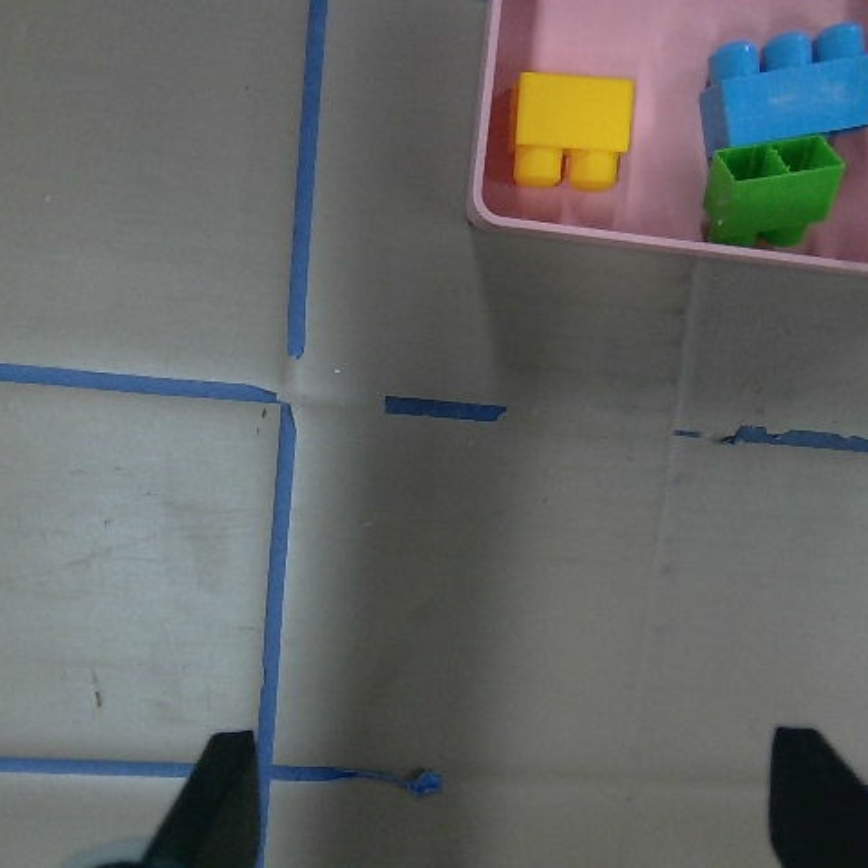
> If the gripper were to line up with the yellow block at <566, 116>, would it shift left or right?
Right.
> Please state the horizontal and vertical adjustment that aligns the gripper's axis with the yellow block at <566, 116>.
Right 47 mm; up 198 mm.
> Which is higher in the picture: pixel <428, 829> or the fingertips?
The fingertips.
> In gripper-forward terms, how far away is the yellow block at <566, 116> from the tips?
Roughly 322 mm.
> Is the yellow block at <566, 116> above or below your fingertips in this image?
Above.
